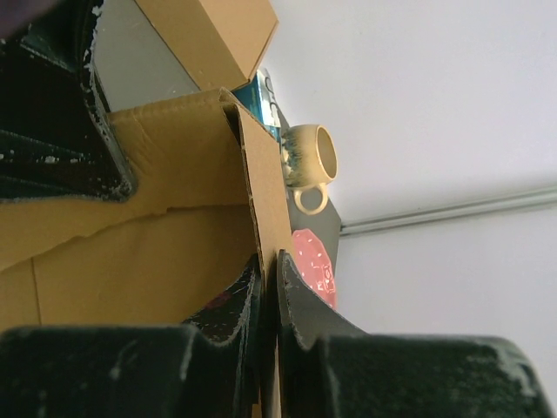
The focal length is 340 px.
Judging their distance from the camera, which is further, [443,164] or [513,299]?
[443,164]

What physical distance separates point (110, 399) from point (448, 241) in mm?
756

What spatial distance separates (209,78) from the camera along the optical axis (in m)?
0.404

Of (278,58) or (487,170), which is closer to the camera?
(278,58)

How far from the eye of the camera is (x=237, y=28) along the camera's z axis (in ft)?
1.307

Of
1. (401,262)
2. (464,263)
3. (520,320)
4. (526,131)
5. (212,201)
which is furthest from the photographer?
(401,262)

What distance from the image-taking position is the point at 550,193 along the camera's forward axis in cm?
63.9

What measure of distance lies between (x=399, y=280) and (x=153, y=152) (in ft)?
2.071

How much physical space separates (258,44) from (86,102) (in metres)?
0.381

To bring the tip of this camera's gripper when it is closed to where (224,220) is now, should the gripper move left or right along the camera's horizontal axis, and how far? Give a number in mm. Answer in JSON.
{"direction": "left", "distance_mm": 26}

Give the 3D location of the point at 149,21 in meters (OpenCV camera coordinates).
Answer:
(-0.138, -0.204, 0.362)

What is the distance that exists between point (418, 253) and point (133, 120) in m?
0.681

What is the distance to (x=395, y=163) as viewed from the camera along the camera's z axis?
26.95 inches

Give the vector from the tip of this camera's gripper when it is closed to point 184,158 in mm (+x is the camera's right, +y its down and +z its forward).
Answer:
(-38, -44, 2)

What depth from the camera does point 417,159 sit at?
667 millimetres

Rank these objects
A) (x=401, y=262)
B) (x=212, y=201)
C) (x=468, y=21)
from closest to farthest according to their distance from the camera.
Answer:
(x=212, y=201)
(x=468, y=21)
(x=401, y=262)

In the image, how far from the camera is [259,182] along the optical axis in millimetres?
134

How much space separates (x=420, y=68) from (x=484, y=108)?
5.19 inches

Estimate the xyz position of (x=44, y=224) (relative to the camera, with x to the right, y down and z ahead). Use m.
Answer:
(-0.125, 0.007, 0.180)

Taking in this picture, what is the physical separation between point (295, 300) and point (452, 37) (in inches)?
21.88

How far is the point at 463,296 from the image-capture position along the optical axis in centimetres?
59.7

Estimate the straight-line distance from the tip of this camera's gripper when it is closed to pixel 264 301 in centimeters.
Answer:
5.8

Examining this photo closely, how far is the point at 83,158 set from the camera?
0.423 ft

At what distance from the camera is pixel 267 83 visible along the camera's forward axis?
47.4cm

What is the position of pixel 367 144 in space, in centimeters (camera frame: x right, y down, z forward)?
(17.5, -13.1, 66.7)

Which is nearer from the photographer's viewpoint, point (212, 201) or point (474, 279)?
point (212, 201)

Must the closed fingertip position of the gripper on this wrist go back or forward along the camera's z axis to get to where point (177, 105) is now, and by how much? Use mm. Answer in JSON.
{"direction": "back", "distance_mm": 23}
